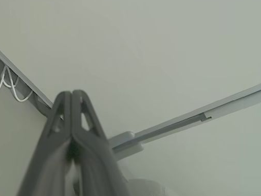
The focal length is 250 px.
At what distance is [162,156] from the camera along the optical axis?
107.4cm

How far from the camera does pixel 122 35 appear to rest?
0.716 m

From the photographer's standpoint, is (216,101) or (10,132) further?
(216,101)

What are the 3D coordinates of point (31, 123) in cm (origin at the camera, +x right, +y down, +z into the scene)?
(-33.7, 9.1, 82.6)

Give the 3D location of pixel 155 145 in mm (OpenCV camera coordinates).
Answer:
(94, 184, 1034)

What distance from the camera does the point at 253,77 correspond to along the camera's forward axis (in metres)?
0.853

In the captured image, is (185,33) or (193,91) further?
(193,91)

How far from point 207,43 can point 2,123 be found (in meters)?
0.644

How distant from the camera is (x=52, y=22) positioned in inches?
26.28

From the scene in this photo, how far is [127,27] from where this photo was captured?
2.306ft

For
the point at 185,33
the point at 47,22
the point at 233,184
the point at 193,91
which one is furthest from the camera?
the point at 233,184

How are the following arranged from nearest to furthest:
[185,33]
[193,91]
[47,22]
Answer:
[47,22] → [185,33] → [193,91]

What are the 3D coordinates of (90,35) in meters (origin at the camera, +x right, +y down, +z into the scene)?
(-0.112, -0.179, 0.705)

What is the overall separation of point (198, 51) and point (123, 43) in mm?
218

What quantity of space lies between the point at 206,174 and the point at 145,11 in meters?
0.774

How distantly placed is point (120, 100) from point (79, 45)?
0.249 meters

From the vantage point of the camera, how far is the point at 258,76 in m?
0.849

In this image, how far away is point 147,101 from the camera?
0.883 m

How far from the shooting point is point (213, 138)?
1016 mm

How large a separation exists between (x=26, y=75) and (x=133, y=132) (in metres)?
0.451

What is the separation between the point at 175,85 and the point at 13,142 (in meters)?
0.538

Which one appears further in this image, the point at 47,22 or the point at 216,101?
the point at 216,101

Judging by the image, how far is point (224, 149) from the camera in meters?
1.053
